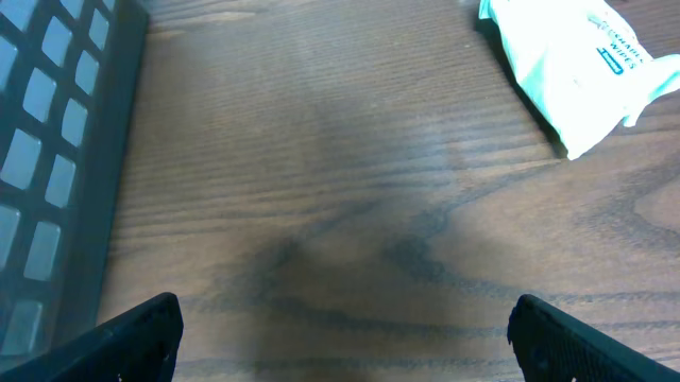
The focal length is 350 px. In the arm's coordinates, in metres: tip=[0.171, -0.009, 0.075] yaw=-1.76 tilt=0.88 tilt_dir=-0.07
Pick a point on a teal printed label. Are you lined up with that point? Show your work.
Teal printed label: pixel (617, 69)
Where the gripper would land if lowered vertically: (364, 328)
Offset right in the image ≈ 0.135 m
Offset up in the image ≈ 0.121 m
Image right, in the arm's axes = (cos(yaw), sin(yaw)) = (cos(-1.76), sin(-1.76)) = (-0.188, -0.982)
Image up, in the arm's axes = (-sin(yaw), cos(yaw)) = (0.982, -0.188)
Move = offset right × image right + offset up × image up = 0.135 × (-0.188, -0.982) + 0.121 × (0.982, -0.188) = (0.093, -0.155) m
Target = tip + move = (0.171, -0.009) + (0.093, -0.155) = (0.264, -0.164) m
Distance to move = √(0.093² + (-0.155)²) = 0.181 m
Lined up (within 0.02 m)? 0.181 ≥ 0.02, so no
